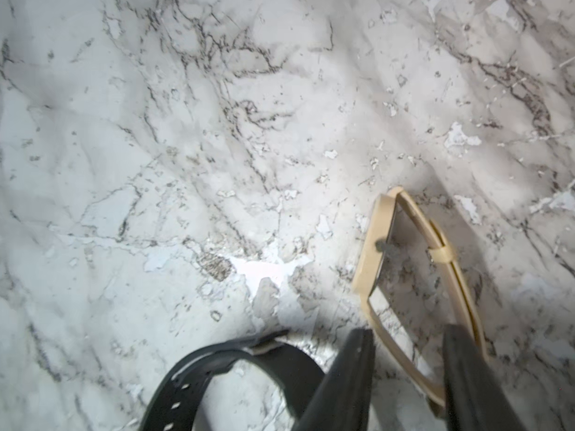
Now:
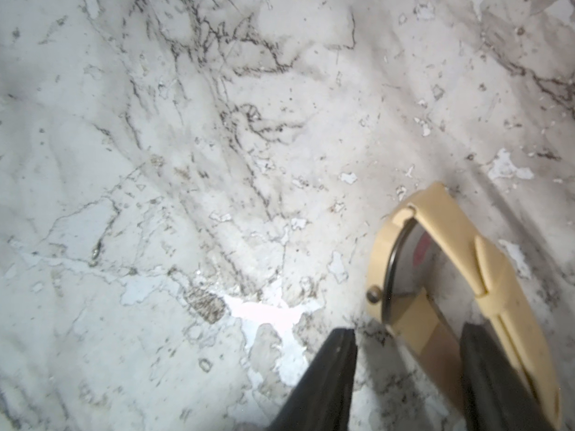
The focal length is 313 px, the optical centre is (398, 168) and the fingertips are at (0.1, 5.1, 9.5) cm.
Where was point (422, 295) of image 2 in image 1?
[392, 245]
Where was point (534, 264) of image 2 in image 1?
[484, 213]
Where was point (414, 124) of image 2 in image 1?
[383, 107]
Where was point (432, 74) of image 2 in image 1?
[397, 66]
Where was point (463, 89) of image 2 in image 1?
[422, 76]
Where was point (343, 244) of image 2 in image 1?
[328, 208]
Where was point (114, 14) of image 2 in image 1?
[133, 34]
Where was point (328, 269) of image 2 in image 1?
[315, 229]
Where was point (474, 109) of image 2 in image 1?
[431, 92]
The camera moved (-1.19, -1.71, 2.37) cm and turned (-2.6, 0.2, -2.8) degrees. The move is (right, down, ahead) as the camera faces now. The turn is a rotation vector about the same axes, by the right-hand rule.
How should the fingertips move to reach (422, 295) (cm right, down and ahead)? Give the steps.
Match in image 1: (392, 245)
Lens distortion: small
With the camera's turn undone = (392, 245) rotated by (2.6, -0.2, 2.8) degrees = (388, 230)
Disparity in y = 230 − 295 = -65 px
Pixels from centre = 230 − 168 = 62 px
Depth = (focal length × move down − pixels from centre × move ahead) / disparity = (313 × (-1.71) − 62 × 2.37) / (-65) = (-535.23 − 146.94) / (-65) = -682.17 / (-65) = 10.5 cm
Right of the camera ≈ 0.8 cm
Down from the camera ≈ 4.0 cm
From the fingertips = (right, down, depth) − fingertips = (0.8, 4.0, 10.5) − (0.1, 5.1, 9.5) = (0.7, -1.1, 1.0) cm
Between the fingers? maybe
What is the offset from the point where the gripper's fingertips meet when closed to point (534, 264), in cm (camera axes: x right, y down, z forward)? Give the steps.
Match in image 1: (484, 213)
Lens distortion: small
With the camera's turn undone = (484, 213) rotated by (2.6, -0.2, 2.8) degrees = (480, 203)
Disparity in y = 203 − 264 = -61 px
Pixels from centre = 203 − 168 = 35 px
Depth = (focal length × move down − pixels from centre × move ahead) / disparity = (313 × (-1.71) − 35 × 2.37) / (-61) = (-535.23 − 82.95) / (-61) = -618.18 / (-61) = 10.1 cm
Right of the camera ≈ 4.4 cm
Down from the camera ≈ 2.9 cm
From the fingertips = (right, down, depth) − fingertips = (4.4, 2.9, 10.1) − (0.1, 5.1, 9.5) = (4.3, -2.2, 0.6) cm
Between the fingers? no
